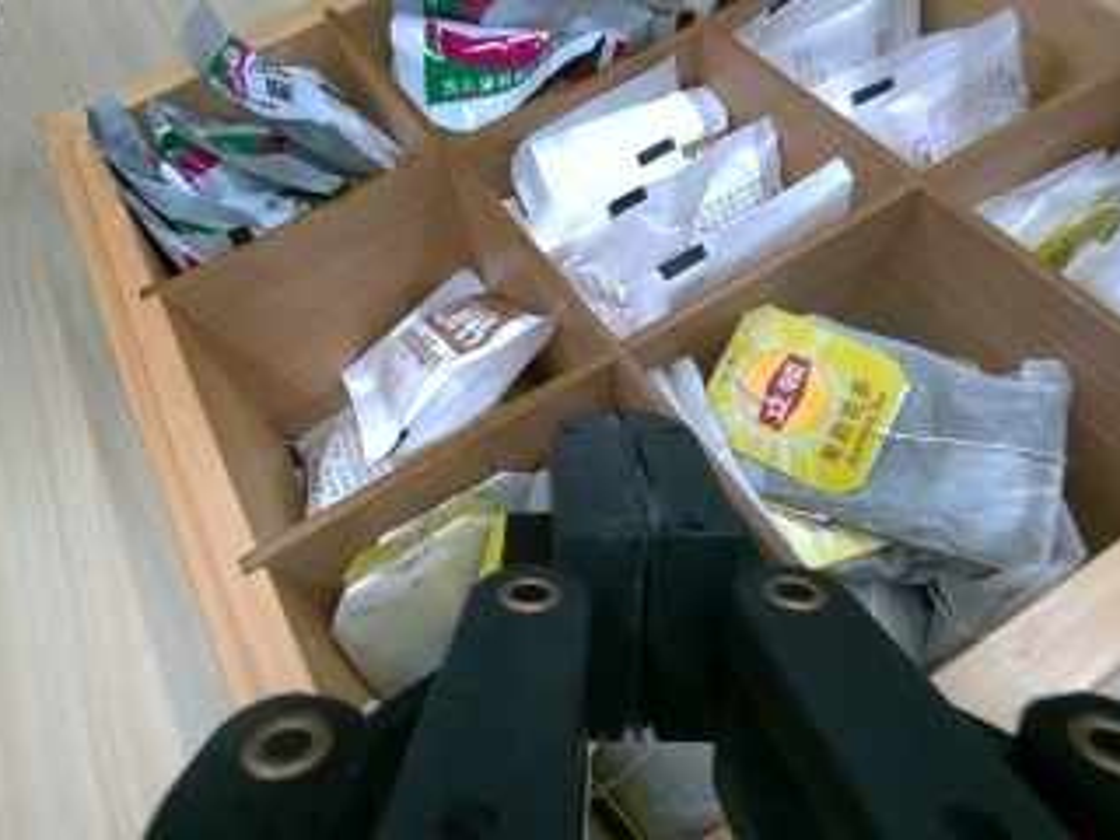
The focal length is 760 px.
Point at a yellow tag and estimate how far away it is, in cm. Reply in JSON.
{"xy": [803, 386], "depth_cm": 13.8}
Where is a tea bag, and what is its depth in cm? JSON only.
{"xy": [432, 376], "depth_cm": 15.5}
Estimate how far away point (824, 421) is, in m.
0.136
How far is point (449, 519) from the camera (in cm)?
13.0
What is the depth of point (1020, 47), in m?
0.181
